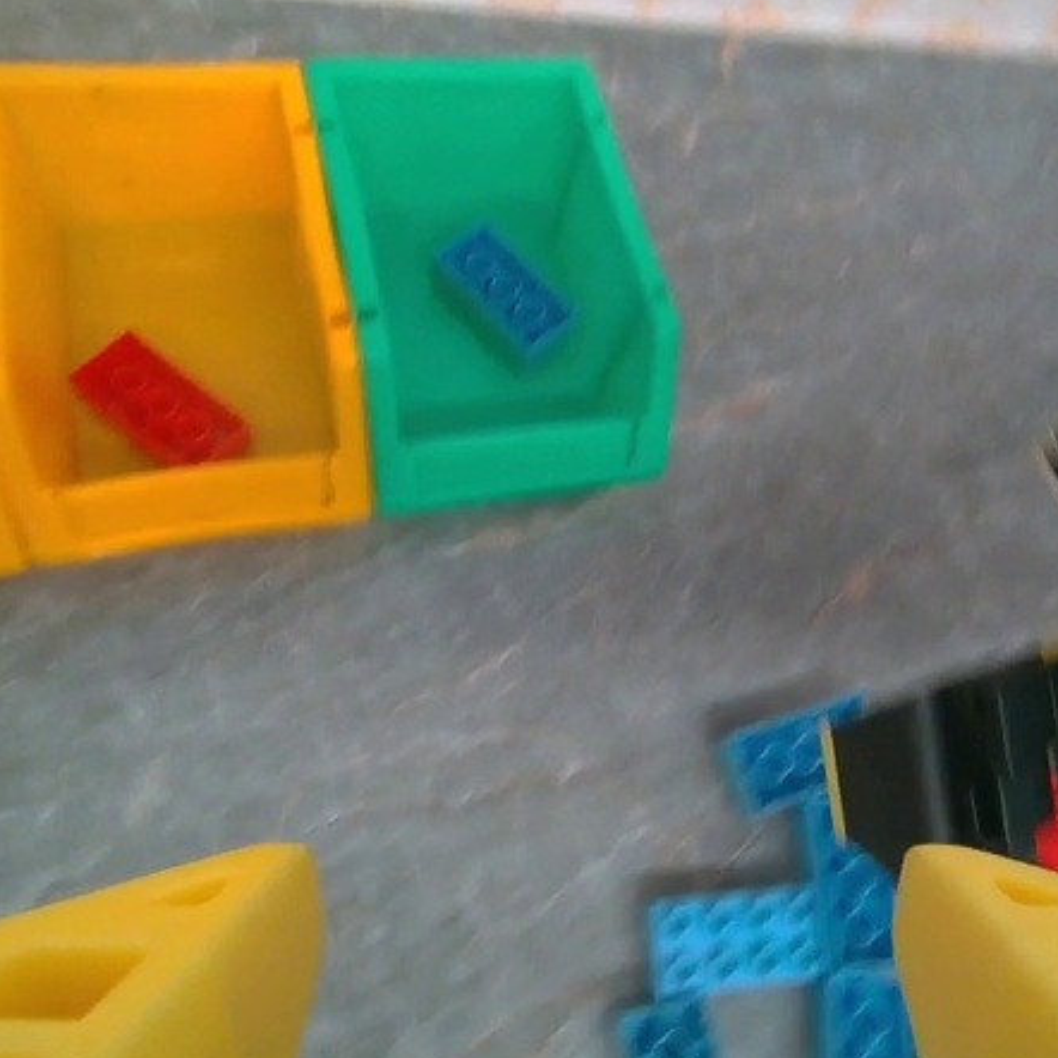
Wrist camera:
Q: The green bin — how wide is it in reality?
A) 67 millimetres B) 120 millimetres
A: B
Q: What's the overall length of the green bin?
A) 186 millimetres B) 62 millimetres C) 129 millimetres D) 89 millimetres
A: A
Q: What distance is the green bin from the camera at?
A) 776 millimetres B) 374 millimetres
A: B
Q: Which of these is closer to the viewer: the blue brick near (503, 288) or the red brick near (159, 398)?
A) the blue brick B) the red brick
A: B
